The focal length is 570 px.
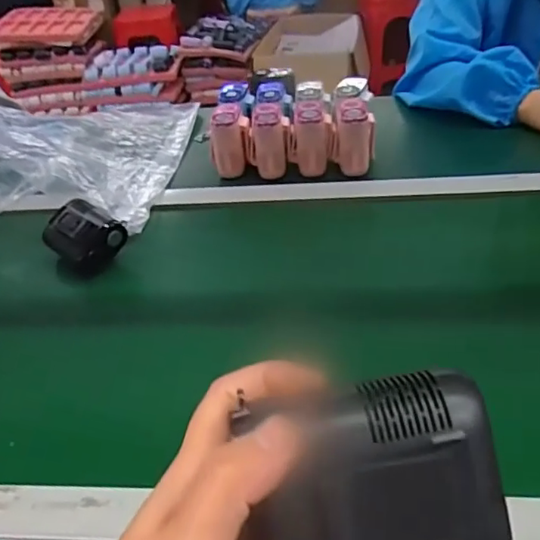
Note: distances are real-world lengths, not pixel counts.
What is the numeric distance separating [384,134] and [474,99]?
0.192 m

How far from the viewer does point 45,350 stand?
40.51 inches

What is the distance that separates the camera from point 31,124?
3.009ft

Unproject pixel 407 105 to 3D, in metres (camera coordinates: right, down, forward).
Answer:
(0.227, -0.272, 0.946)

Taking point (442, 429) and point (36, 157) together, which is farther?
point (36, 157)

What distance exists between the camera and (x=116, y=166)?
822mm

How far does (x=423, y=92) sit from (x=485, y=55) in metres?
0.114

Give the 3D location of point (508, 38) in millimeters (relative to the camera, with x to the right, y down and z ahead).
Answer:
(426, -414, 1019)

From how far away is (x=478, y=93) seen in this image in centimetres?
85.3

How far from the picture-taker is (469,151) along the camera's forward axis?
94.5 centimetres

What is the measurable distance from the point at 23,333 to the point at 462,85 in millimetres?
825

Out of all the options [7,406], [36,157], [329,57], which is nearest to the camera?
[36,157]

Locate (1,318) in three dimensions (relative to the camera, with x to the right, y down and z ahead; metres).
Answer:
(-0.441, 0.079, 0.946)

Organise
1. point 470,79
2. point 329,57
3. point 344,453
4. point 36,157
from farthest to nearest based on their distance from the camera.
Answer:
point 329,57, point 470,79, point 36,157, point 344,453

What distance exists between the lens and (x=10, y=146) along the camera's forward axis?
695 mm

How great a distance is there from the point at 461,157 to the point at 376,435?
0.869m

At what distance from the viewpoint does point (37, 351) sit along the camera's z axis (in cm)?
101.8

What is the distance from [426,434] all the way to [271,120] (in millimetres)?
622

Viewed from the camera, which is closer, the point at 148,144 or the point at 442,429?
the point at 442,429

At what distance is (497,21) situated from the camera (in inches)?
39.66

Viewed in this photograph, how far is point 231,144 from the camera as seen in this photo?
0.784 m

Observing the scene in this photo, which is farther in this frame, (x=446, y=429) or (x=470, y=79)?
(x=470, y=79)
